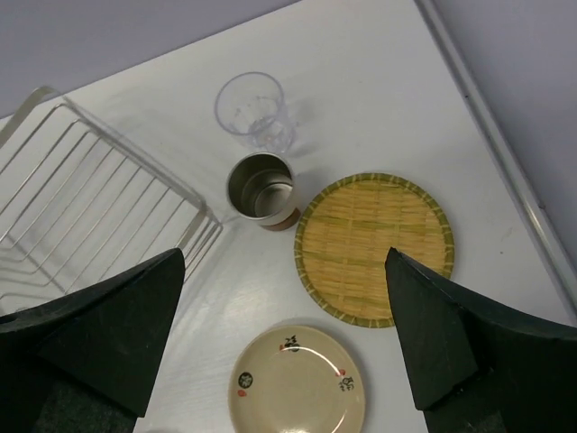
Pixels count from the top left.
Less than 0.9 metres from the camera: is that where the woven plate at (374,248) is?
yes
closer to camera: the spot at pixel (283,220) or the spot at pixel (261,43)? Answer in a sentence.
Between the spot at pixel (283,220) and the spot at pixel (261,43), the one closer to the camera is the spot at pixel (283,220).
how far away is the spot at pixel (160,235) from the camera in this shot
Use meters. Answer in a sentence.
The range from the camera to the spot at pixel (160,235) is 0.482 metres.
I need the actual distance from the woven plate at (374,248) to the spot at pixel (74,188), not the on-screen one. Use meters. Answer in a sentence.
In the real scene, the woven plate at (374,248) and the spot at pixel (74,188) are separated by 0.448 metres, point to point.
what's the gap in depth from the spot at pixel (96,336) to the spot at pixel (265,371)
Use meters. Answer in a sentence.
The camera's distance to the spot at pixel (265,371) is greater than its distance to the spot at pixel (96,336) by 0.323 metres.
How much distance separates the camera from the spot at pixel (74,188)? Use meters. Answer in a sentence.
The distance between the lens and the spot at pixel (74,188) is 0.530 metres.
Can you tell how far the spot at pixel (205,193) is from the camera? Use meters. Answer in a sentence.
In this image, the depth of the spot at pixel (205,193) is roughly 0.486 metres.
